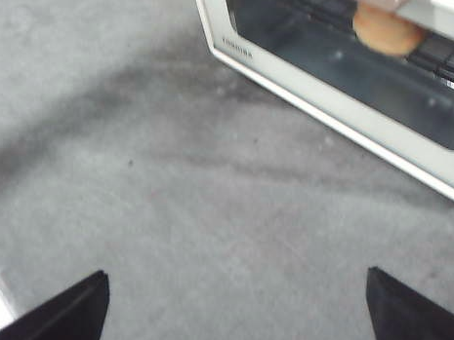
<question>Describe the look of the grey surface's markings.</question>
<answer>The grey surface has a mottled, cloudy look with some darker streaks and patches.</answer>
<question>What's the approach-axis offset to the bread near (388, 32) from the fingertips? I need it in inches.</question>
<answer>Measured along the approach axis, the fingertips are short of the bread near (388, 32) by 8.4 in.</answer>
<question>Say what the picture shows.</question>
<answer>A gripper's two dark fingers are over a grey surface, with part of an appliance holding a rounded tan item at the upper right.</answer>
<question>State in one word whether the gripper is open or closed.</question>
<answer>Open</answer>
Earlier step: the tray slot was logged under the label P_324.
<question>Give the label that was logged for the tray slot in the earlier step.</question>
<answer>The tray slot was logged under the label P_324.</answer>
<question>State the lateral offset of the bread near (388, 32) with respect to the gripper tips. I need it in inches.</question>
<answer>The lateral move that lines the hand up with the bread near (388, 32) is 4.1 in to the right.</answer>
